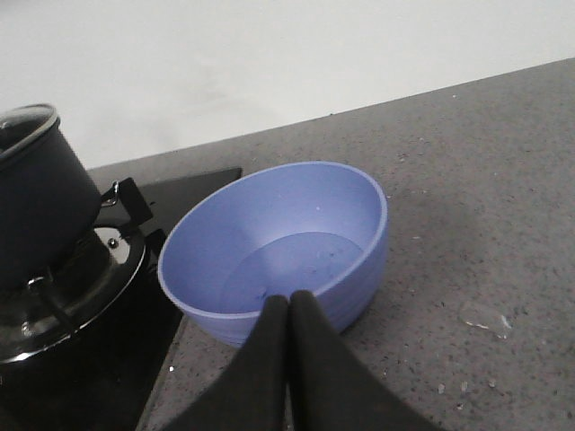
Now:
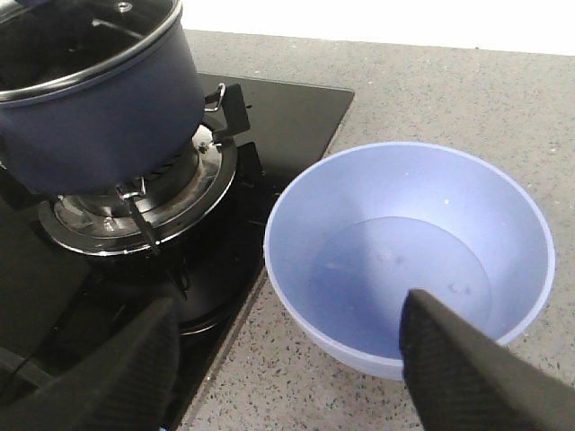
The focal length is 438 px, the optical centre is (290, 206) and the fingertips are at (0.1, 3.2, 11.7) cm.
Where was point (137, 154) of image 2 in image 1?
[36, 243]
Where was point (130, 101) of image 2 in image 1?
[18, 194]
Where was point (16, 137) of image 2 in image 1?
out of view
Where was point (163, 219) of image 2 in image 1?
[80, 308]
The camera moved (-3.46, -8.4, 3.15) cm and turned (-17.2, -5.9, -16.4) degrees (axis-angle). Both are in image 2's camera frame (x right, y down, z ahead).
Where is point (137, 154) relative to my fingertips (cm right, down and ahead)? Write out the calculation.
Same point in image 1: (36, 243)
Lens distortion: small
Corrected for the turn = (36, 243) rotated by (17.2, 5.9, 16.4) degrees = (102, 46)
Shift in y = 46 − 154 = -108 px
Pixels from centre = 46 − 206 = -160 px
Depth = (focal length × move down − pixels from centre × move ahead) ÷ shift = (438 × (-8.4) − (-160) × 3.15) ÷ (-108) = (-3679.2 − (-504)) ÷ (-108) = -3175.2 ÷ (-108) = 29.4 cm
Right of the camera = (x − centre x) × depth ÷ focal length = (137 − 290) × 29.4 ÷ 438 = -10.3 cm
Down from the camera = (y − centre y) × depth ÷ focal length = (154 − 206) × 29.4 ÷ 438 = -3.5 cm
Offset = (right, down, depth) − fingertips = (-10.3, -3.5, 29.4) − (0.1, 3.2, 11.7) = (-10.4, -6.7, 17.7) cm
Is that point where the fingertips would close? no
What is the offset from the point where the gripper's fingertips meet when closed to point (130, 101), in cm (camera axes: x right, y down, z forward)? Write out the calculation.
Same point in image 1: (18, 194)
Lens distortion: small
Corrected for the turn = (18, 194) rotated by (17.2, 5.9, 16.4) degrees = (91, -11)
Shift in y = -11 − 101 = -112 px
Pixels from centre = -11 − 206 = -217 px
Depth = (focal length × move down − pixels from centre × move ahead) ÷ shift = (438 × (-8.4) − (-217) × 3.15) ÷ (-112) = (-3679.2 − (-683.55)) ÷ (-112) = -2995.65 ÷ (-112) = 26.7 cm
Right of the camera = (x − centre x) × depth ÷ focal length = (130 − 290) × 26.7 ÷ 438 = -9.8 cm
Down from the camera = (y − centre y) × depth ÷ focal length = (101 − 206) × 26.7 ÷ 438 = -6.4 cm
Offset = (right, down, depth) − fingertips = (-9.8, -6.4, 26.7) − (0.1, 3.2, 11.7) = (-9.9, -9.6, 15.0) cm
Is that point where the fingertips would close? no
